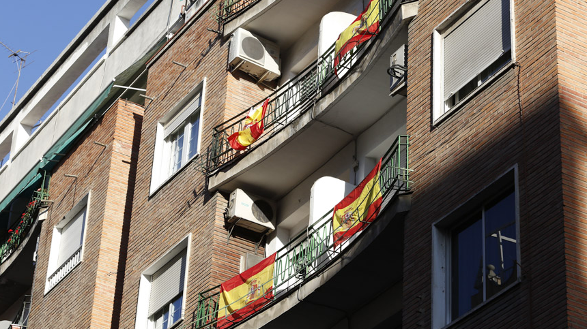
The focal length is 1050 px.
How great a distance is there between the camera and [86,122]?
89.7 ft

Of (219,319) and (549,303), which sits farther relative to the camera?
(219,319)

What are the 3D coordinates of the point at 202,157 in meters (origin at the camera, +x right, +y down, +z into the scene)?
(-1.84, -0.14, 21.26)

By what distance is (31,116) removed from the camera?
35.0 metres

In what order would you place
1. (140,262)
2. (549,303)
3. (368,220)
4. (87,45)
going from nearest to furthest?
1. (549,303)
2. (368,220)
3. (140,262)
4. (87,45)

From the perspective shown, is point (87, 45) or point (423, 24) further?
point (87, 45)

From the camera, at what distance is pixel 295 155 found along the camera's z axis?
19625 millimetres

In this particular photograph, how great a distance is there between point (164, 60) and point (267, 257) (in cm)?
811

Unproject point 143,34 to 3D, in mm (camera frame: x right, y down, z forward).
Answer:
(-3923, -3414, 27507)

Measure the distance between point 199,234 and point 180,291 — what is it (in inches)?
47.5

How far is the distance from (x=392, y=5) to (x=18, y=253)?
16.2 meters

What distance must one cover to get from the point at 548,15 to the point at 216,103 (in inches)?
390

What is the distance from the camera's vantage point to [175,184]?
21.9m

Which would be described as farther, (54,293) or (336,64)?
(54,293)

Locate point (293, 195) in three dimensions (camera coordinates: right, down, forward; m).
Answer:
(-0.01, 0.60, 20.49)

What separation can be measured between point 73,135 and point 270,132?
8.76 m

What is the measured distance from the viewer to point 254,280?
59.5ft

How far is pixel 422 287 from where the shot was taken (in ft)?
44.6

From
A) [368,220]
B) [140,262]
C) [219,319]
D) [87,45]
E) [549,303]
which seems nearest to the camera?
[549,303]

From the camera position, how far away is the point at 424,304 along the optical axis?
13.4 metres

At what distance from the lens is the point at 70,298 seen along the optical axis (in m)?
24.4

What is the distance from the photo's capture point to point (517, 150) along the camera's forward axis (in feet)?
41.7

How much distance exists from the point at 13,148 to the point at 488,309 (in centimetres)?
2540
